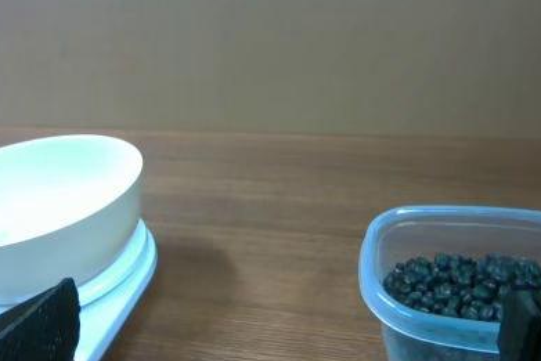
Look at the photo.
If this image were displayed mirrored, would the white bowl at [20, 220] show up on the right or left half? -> right
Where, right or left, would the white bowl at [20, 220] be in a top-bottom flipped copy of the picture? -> left
